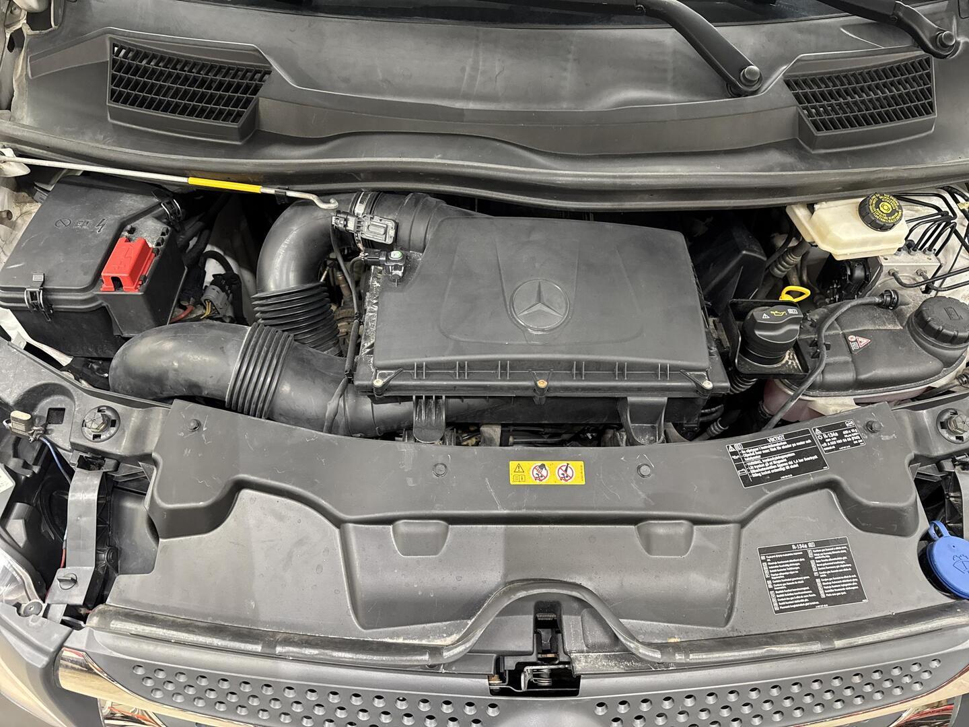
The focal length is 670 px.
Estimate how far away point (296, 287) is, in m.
0.826
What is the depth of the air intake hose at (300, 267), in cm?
89.0
